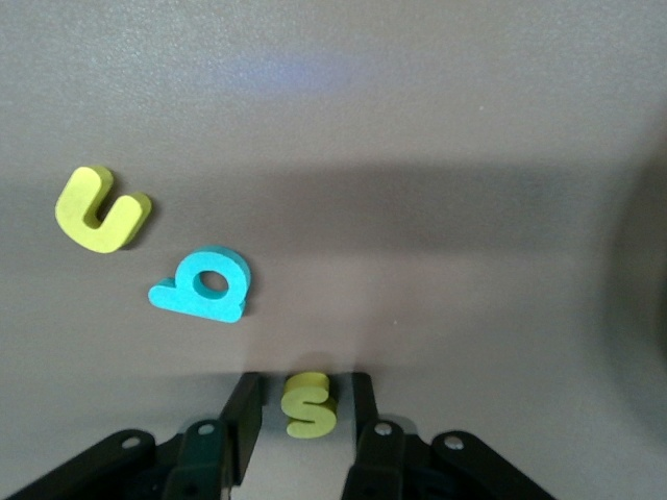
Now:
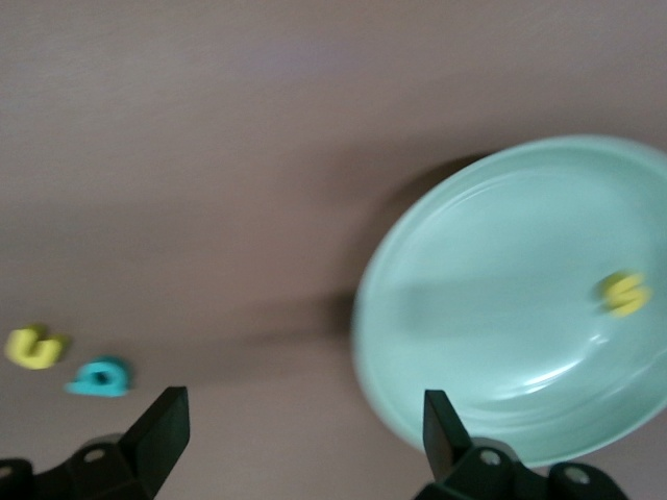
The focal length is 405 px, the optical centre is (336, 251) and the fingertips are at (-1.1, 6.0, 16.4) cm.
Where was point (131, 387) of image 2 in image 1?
[248, 310]
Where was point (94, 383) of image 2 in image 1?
[199, 292]
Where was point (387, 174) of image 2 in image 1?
out of view
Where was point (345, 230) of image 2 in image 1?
out of view
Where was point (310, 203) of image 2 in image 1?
out of view
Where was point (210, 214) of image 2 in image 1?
out of view
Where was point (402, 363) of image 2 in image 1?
out of view
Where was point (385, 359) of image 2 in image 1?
out of view
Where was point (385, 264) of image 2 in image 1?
out of view
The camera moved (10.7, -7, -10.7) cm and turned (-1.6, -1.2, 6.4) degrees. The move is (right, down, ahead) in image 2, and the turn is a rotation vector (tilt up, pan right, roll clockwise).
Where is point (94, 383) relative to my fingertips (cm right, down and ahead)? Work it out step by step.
Match in image 1: (199, 292)
Lens distortion: small
Corrected for the turn = (199, 292) rotated by (1.6, 1.2, -6.4) degrees = (213, 295)
Parallax in x = 213 − 94 = 119 px
Pixels from centre = 213 − 336 = -123 px
Depth = (focal length × move right − pixels from centre × move ahead) ÷ parallax = (405 × 10.7 − (-123) × (-10.7)) ÷ 119 = (4333.5 − 1316.1) ÷ 119 = 3017.4 ÷ 119 = 25.4 cm
Right of the camera ≈ -15.4 cm
Down from the camera ≈ 8.4 cm
Offset = (right, down, depth) − fingertips = (-15.4, 8.4, 25.4) − (-1.1, 6.0, 16.4) = (-14.3, 2.4, 9.0) cm
Would the fingertips close on that exact spot? no
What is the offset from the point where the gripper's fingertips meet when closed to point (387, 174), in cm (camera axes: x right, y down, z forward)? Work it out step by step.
Match in image 1: out of view, so can't triangulate
Depth by eye ≈ 21.3 cm
Right of the camera = (x − centre x) × depth ÷ focal length = (387 − 336) × 21.3 ÷ 405 = 2.7 cm
Down from the camera = (y − centre y) × depth ÷ focal length = (174 − 251) × 21.3 ÷ 405 = -4.0 cm
Offset = (right, down, depth) − fingertips = (2.7, -4.0, 21.3) − (-1.1, 6.0, 16.4) = (3.8, -10.0, 4.9) cm
Would the fingertips close on that exact spot? no
